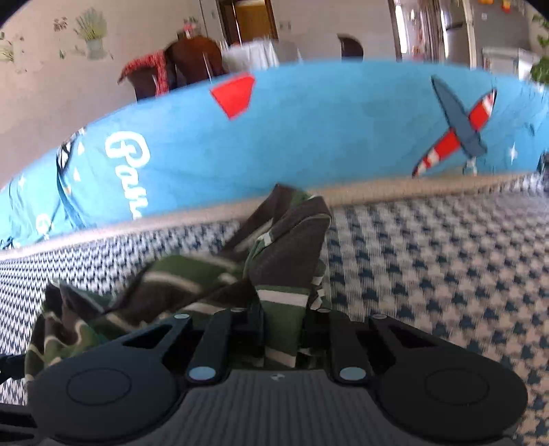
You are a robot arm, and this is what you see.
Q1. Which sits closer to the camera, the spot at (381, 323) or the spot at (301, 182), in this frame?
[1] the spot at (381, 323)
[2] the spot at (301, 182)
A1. [1] the spot at (381, 323)

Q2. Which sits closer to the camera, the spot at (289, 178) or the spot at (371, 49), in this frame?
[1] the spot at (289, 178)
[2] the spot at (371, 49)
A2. [1] the spot at (289, 178)

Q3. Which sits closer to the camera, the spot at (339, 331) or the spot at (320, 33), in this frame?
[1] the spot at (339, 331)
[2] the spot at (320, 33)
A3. [1] the spot at (339, 331)

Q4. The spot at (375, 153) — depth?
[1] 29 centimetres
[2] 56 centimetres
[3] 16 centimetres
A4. [1] 29 centimetres

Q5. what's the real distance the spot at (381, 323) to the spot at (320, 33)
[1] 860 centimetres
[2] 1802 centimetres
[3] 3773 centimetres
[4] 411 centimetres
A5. [4] 411 centimetres

